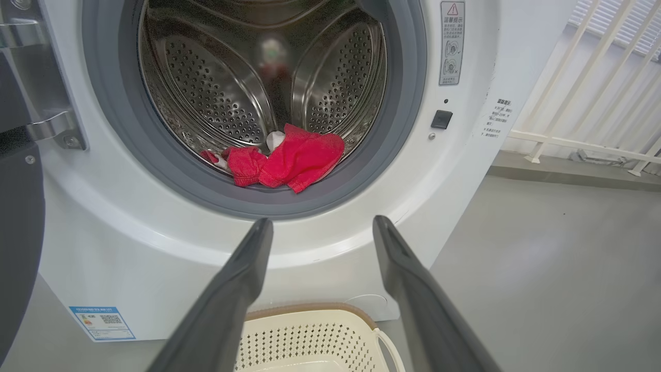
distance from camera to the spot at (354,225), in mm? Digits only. 416
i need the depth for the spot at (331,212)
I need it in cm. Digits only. 40
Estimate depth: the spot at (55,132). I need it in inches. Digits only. 9
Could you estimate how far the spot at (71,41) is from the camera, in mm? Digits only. 199
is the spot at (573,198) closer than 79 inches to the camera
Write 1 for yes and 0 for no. 1
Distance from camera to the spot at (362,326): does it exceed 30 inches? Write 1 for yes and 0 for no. 0
